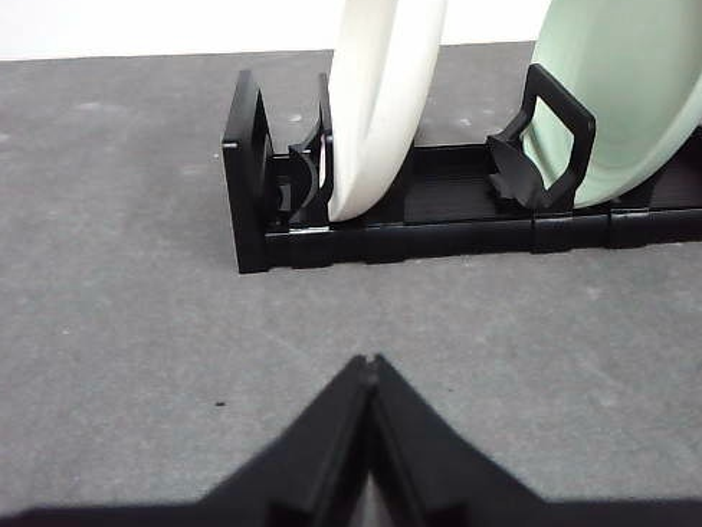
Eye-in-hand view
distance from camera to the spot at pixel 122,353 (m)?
0.314 m from the camera.
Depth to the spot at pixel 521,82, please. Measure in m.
About 0.609 m.
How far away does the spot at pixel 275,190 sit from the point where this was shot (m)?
It's 0.409 m away.
